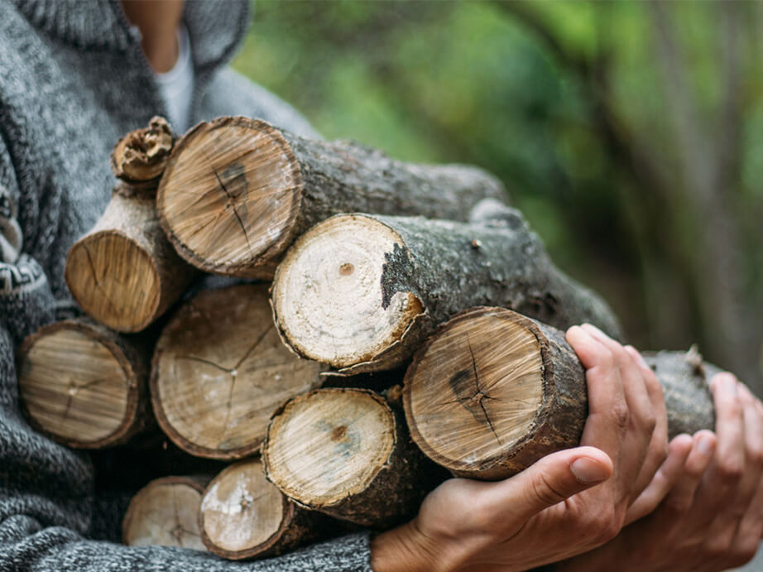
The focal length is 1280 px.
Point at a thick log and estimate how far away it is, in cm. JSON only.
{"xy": [524, 392], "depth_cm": 70.2}
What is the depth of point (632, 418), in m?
0.77
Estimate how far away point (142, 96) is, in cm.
91.5
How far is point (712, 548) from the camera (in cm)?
91.0
